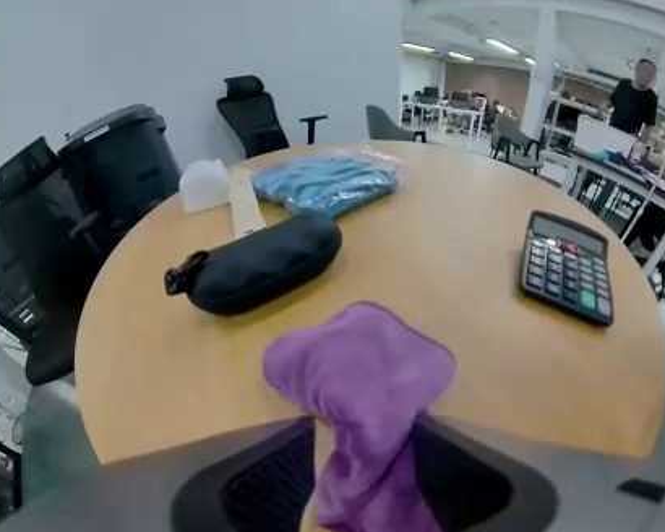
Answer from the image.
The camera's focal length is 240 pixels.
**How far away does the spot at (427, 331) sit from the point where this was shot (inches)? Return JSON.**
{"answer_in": 7.4}

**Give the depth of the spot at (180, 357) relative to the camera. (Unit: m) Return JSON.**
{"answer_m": 0.196}

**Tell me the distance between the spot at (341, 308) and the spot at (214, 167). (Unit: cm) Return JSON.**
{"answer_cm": 39.3}

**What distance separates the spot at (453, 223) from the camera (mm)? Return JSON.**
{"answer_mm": 328}

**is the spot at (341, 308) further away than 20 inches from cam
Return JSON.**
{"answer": false}

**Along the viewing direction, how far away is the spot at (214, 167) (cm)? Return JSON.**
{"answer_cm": 44.2}

